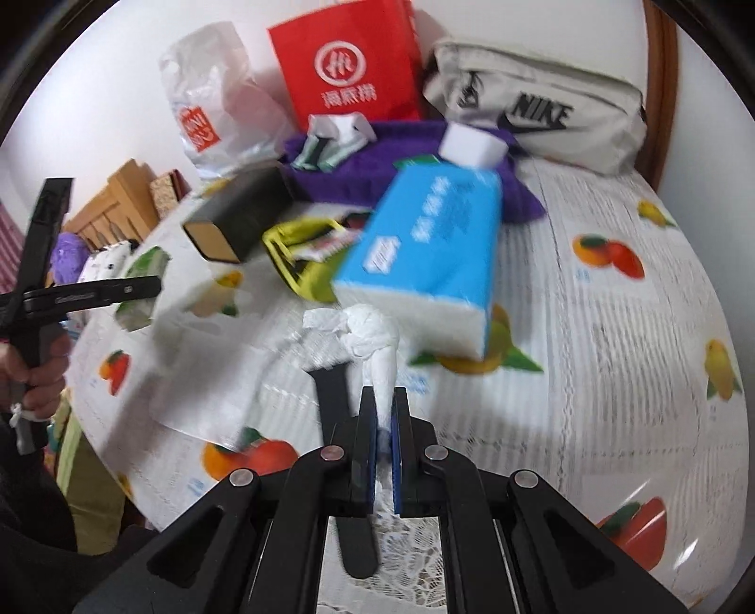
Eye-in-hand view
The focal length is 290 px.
(1) Hey, how wide's the blue tissue box at (423, 259)? (Unit: centimetres) Round it.
Solution: About 8 centimetres.
(2) Give me the range from the camera to the blue tissue box at (423, 259). (Unit: centimetres) Round it.
Solution: About 16 centimetres.
(3) Would you say the cream Nike bag at (567, 114) or the white plastic bag at (231, 124) is farther from the camera?
Solution: The white plastic bag.
